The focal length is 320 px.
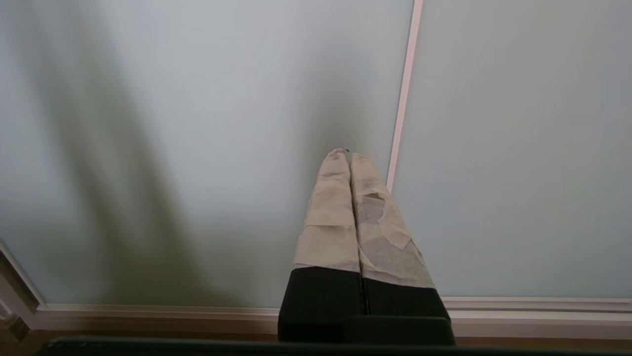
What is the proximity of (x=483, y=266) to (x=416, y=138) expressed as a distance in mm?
448

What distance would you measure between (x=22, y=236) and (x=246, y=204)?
522 millimetres

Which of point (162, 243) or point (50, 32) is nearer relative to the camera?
point (50, 32)

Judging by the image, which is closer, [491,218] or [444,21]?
[444,21]

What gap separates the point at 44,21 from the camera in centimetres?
49.5

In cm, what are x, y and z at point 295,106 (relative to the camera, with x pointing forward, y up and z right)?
(58.0, 13.3, -4.1)

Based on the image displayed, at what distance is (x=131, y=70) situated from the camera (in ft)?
1.764

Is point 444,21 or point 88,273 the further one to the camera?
point 88,273

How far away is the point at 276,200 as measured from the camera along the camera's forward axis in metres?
0.692

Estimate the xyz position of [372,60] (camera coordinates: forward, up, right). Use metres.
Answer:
(0.540, 0.201, 0.093)

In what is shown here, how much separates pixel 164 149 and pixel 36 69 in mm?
233

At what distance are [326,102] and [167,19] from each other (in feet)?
0.944

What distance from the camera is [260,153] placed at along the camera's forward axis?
0.630 m

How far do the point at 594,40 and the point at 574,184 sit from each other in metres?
0.309

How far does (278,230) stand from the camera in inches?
29.05

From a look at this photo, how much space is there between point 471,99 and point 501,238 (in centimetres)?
39.2

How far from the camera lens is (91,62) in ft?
1.735

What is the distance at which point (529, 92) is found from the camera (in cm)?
57.9

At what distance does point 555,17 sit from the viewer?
0.509 meters

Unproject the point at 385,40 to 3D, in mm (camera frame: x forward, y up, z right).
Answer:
(523, 228, 112)

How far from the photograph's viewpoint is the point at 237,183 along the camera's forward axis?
665 millimetres
